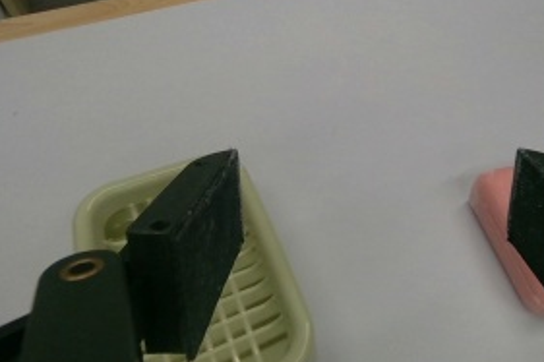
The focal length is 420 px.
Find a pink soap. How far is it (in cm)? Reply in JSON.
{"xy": [494, 182], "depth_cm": 23.1}
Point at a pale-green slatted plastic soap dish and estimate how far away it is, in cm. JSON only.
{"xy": [256, 345], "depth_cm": 18.1}
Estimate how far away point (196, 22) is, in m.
0.358
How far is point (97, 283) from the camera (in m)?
0.062
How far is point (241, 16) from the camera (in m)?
0.367
